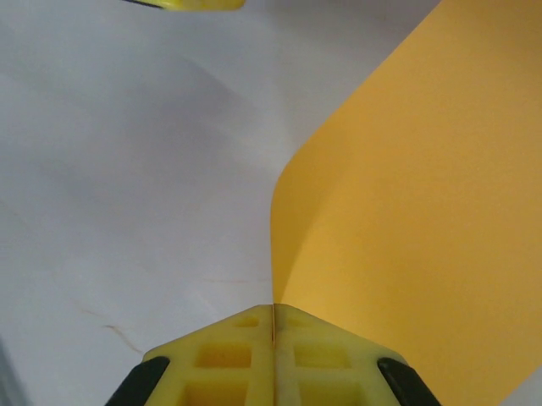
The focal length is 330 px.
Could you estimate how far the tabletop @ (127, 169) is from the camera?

0.198m.

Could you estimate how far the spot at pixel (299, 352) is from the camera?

0.070m.

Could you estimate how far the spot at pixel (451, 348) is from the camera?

0.111m.

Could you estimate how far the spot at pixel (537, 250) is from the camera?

0.108m.

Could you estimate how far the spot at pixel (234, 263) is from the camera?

0.156m.

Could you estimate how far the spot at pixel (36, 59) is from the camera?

0.268m.

